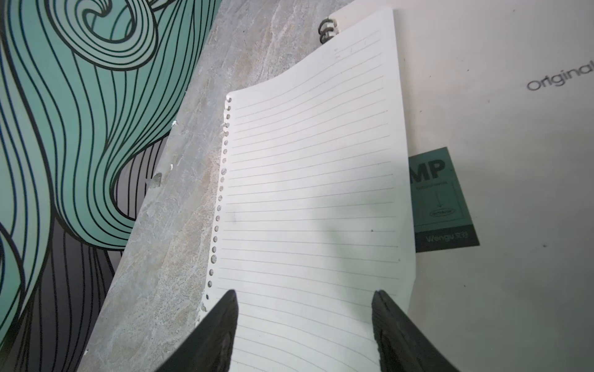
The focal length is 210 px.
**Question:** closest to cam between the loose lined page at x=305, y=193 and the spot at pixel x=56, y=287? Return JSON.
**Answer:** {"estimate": "loose lined page at x=305, y=193"}

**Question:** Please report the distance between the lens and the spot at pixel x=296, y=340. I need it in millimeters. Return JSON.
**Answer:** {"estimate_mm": 151}

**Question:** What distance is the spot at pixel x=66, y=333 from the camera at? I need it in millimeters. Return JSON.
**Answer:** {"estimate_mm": 297}

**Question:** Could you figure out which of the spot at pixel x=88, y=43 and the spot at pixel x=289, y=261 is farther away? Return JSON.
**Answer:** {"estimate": "spot at pixel x=88, y=43"}

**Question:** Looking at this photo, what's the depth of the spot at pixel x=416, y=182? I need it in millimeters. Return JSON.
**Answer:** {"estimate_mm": 136}

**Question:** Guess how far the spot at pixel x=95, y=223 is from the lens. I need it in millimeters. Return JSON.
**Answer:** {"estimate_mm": 296}

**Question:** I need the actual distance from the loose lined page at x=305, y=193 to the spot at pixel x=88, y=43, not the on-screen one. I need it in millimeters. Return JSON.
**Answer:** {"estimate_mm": 318}

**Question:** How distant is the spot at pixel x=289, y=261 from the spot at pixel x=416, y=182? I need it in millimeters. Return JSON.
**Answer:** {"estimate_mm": 107}

